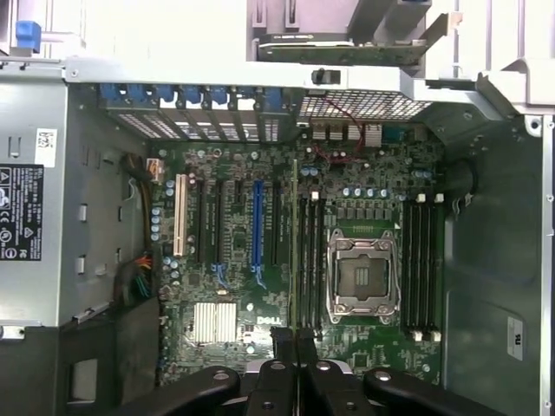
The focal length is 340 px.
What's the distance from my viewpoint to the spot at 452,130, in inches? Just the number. 11.9
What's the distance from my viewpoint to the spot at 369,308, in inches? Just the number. 14.5
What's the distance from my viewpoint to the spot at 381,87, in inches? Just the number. 8.9
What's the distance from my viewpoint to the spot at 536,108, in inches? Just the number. 9.1
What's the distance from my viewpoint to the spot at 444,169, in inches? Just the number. 14.8
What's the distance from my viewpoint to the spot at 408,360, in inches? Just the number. 14.6
